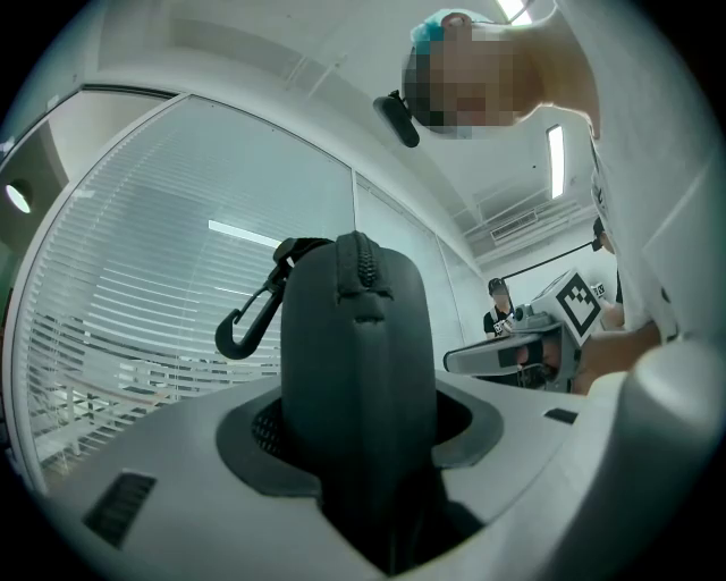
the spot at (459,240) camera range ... 2582 mm
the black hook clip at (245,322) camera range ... 383 mm
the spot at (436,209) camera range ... 2117 mm
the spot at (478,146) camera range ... 1565 mm
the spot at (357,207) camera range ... 885 mm
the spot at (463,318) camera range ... 1496 mm
